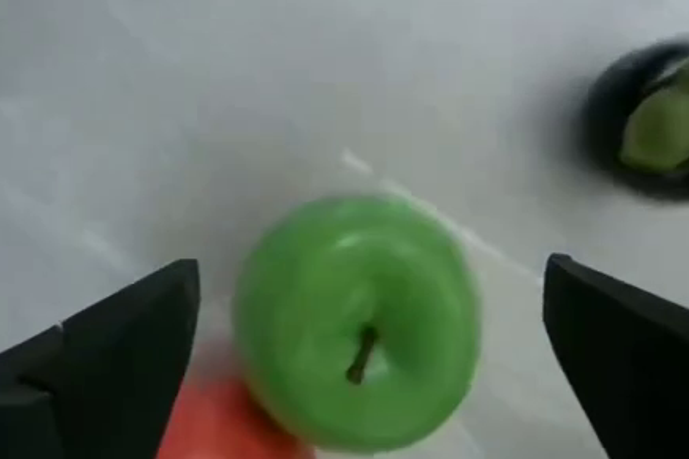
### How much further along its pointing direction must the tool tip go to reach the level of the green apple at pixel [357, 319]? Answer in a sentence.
Looking down the gripper's axis, the fingertips are behind the green apple at pixel [357, 319] by 1.0 inches.

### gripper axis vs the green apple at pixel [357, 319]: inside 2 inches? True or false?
True

